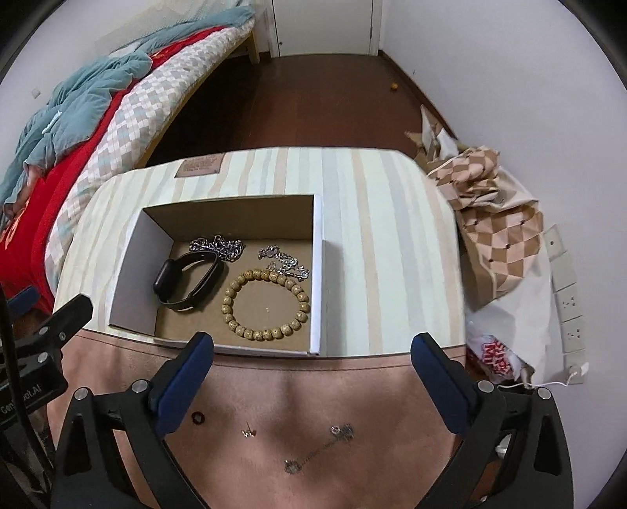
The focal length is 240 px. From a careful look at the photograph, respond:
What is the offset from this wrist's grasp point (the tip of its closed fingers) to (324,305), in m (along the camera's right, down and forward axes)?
(0.010, 0.000, 0.093)

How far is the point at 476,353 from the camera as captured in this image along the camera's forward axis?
0.490 meters

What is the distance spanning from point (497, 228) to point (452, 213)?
0.415 m

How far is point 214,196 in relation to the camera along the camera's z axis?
27.9cm

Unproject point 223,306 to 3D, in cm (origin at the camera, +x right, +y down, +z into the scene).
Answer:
(-8.3, 3.8, 21.5)

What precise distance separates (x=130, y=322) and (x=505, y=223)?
2.514ft

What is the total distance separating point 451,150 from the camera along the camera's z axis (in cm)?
63.0

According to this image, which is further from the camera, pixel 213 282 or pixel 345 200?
pixel 345 200

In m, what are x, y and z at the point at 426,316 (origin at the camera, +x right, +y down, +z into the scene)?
(0.111, 0.049, 0.212)

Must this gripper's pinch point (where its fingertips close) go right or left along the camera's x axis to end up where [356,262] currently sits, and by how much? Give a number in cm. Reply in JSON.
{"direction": "right", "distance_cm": 4.2}

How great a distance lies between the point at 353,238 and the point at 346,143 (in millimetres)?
873

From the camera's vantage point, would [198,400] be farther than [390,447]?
Yes

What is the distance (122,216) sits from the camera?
0.918ft

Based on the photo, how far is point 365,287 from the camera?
0.743 ft

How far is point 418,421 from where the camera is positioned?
17.3cm

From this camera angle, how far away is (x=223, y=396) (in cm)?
19.0

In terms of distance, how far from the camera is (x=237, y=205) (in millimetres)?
197

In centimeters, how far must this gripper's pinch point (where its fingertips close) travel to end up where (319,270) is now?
4.5

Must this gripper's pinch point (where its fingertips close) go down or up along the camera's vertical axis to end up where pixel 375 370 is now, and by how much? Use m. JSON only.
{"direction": "down", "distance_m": 0.057}

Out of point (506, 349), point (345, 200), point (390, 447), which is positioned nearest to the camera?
point (390, 447)

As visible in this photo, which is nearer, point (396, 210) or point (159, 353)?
point (159, 353)

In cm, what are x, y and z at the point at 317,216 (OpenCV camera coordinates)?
(0.4, -3.7, 17.6)

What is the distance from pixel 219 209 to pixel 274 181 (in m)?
0.103

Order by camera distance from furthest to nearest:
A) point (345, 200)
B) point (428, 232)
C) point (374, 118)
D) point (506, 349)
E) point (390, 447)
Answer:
point (374, 118), point (506, 349), point (345, 200), point (428, 232), point (390, 447)

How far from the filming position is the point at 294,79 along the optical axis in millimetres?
1253

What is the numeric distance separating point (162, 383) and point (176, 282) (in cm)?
18.7

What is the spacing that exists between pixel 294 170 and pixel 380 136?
0.899 meters
